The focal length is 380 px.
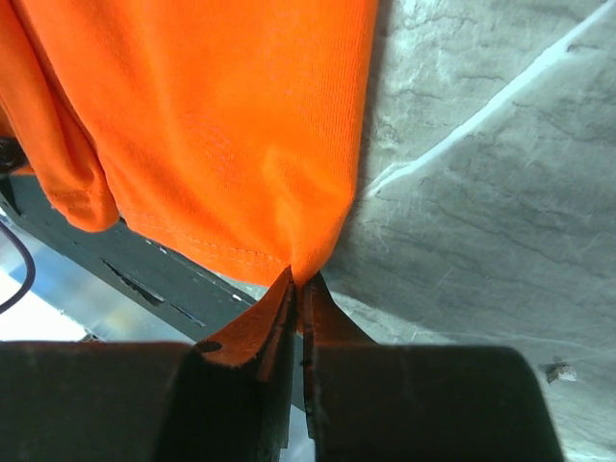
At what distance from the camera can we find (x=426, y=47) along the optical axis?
0.237ft

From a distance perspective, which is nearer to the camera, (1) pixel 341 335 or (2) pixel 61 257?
(1) pixel 341 335

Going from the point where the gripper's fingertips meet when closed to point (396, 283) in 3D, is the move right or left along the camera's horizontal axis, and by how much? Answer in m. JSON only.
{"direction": "right", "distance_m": 0.032}

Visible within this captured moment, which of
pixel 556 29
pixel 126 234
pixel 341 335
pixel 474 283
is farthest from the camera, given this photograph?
pixel 126 234

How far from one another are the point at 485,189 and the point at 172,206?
11.3cm

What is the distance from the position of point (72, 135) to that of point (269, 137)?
0.339ft

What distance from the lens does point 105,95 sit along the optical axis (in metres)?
0.131

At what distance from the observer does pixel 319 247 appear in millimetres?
118

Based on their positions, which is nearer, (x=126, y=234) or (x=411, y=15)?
(x=411, y=15)

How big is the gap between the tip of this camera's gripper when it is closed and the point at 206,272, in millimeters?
78

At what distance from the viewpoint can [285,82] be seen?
0.293 feet

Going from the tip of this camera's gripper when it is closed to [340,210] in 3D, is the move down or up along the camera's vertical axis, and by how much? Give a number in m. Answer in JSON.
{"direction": "up", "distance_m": 0.024}

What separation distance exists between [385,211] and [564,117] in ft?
0.161

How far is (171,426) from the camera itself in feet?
0.103

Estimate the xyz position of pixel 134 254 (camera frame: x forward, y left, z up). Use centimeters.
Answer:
(24.1, 11.6, -1.6)

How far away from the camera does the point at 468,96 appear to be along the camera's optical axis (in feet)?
0.244

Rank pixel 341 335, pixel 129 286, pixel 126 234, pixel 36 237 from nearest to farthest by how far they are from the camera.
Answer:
pixel 341 335, pixel 126 234, pixel 129 286, pixel 36 237

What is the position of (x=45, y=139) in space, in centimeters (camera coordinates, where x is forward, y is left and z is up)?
(15.2, 11.0, 3.7)

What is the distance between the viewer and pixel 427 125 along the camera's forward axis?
8.3 cm

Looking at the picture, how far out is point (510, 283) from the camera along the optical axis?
3.97 inches

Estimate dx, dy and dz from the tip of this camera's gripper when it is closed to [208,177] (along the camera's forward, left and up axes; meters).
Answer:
(-0.020, 0.031, 0.036)

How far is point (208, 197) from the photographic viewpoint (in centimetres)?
13.8

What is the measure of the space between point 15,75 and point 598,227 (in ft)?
0.611

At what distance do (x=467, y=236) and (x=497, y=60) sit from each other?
4.5cm

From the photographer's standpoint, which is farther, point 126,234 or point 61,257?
point 61,257

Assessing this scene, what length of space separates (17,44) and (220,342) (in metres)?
0.133

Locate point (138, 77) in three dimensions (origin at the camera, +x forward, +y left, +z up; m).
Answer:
(0.119, 0.056, 0.048)
